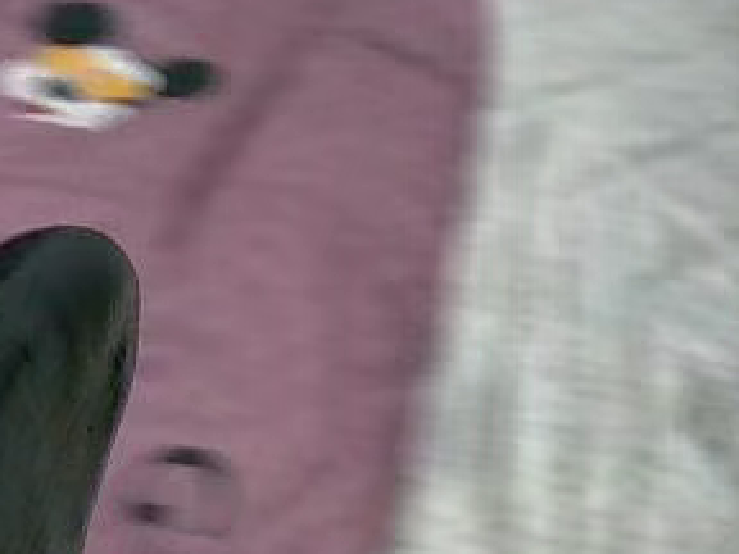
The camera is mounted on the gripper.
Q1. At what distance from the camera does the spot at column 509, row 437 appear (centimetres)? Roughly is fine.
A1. 54 centimetres.

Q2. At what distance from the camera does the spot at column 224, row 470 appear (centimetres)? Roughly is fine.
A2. 46 centimetres.

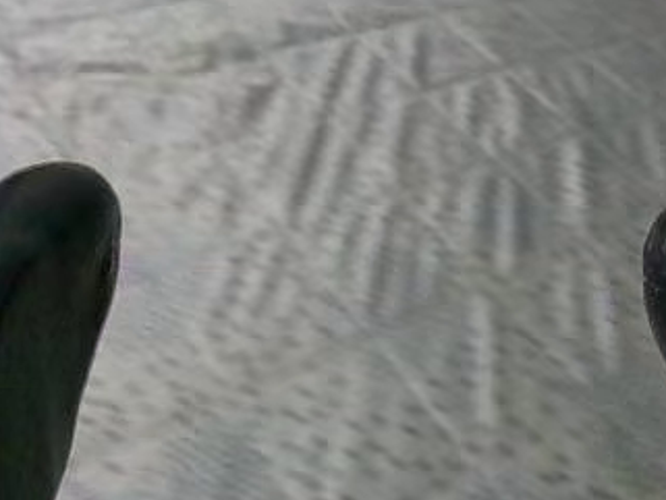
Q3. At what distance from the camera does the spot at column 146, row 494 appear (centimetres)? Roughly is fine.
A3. 43 centimetres.

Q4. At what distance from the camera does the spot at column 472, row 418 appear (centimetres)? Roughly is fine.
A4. 49 centimetres.

